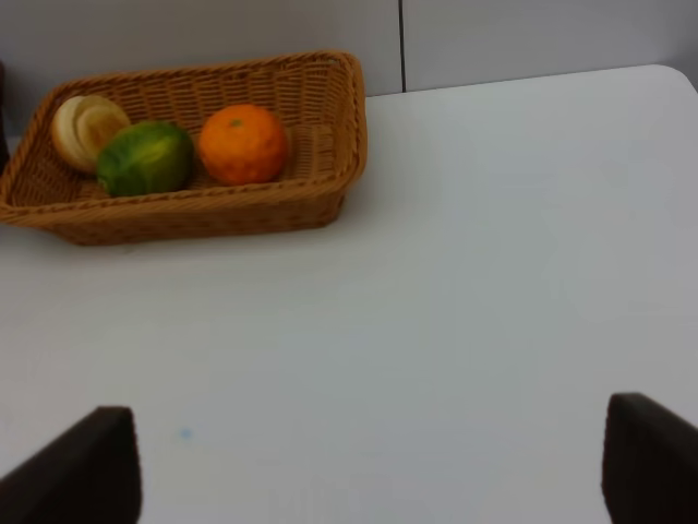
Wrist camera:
the green fruit lateral offset:
16.0 centimetres to the left
gripper advance to level with the green fruit:
41.6 centimetres
